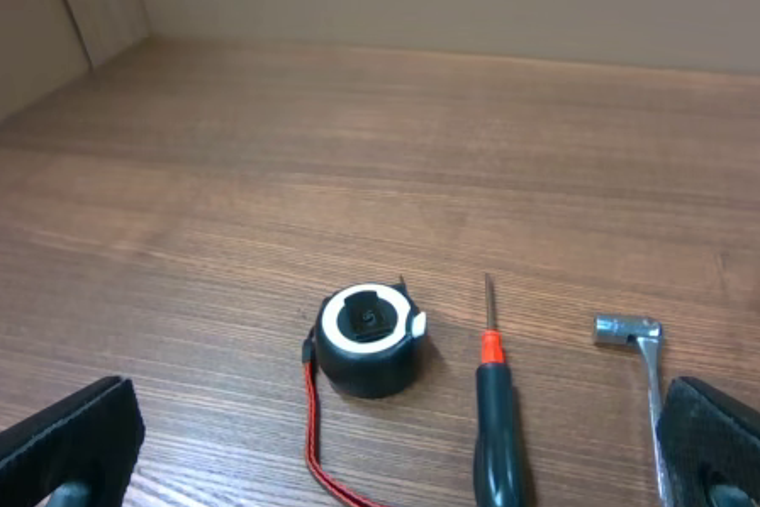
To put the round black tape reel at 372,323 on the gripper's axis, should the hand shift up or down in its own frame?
It's down.
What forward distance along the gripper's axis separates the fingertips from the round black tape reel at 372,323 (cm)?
Something like 15.0 centimeters.
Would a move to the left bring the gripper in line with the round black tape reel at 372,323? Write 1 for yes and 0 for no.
1
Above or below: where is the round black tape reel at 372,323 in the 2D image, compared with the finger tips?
In the 2D image, the round black tape reel at 372,323 is above the finger tips.
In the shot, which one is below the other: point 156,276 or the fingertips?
The fingertips appear below point 156,276 in the shot.
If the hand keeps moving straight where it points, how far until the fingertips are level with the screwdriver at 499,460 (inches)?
Around 3.4 inches forward.
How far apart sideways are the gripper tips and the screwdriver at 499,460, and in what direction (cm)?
Just about 4.0 centimeters right.
